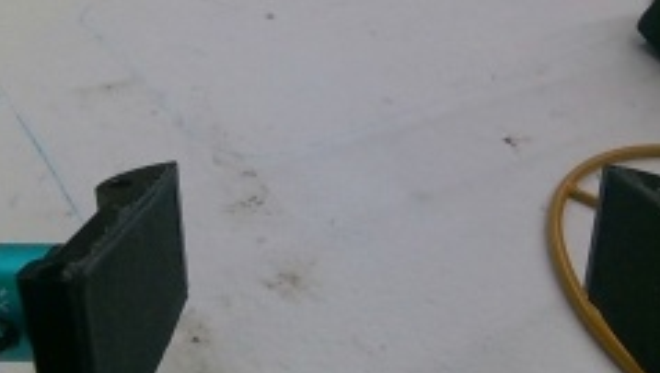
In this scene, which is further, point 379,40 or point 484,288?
point 379,40

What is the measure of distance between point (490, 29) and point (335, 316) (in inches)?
9.84

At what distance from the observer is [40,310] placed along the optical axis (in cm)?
6.9

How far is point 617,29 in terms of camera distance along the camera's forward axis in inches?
15.26

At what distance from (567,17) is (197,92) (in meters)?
0.257

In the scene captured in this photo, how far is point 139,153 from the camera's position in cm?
22.9

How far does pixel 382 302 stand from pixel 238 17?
0.217m

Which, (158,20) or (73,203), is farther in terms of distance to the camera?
(158,20)

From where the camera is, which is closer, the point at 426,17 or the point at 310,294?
the point at 310,294

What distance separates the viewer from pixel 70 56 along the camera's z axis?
286 millimetres

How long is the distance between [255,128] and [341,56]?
0.084 metres

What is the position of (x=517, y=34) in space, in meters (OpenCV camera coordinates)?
(0.113, -0.092, 0.361)

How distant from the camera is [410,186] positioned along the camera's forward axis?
229 millimetres

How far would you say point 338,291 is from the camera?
0.181 m

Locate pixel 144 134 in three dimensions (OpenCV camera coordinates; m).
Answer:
(-0.074, -0.021, 0.239)

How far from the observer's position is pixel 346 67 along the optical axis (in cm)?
30.4

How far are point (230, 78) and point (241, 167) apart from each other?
7.2 cm

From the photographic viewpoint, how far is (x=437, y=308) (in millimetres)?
180

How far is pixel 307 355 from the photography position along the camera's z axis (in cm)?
16.1

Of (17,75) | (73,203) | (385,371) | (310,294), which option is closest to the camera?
(385,371)

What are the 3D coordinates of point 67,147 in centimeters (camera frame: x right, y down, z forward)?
(-10.0, -1.5, 22.7)

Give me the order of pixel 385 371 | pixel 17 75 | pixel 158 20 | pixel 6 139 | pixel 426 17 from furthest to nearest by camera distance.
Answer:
pixel 426 17 > pixel 158 20 > pixel 17 75 > pixel 6 139 > pixel 385 371
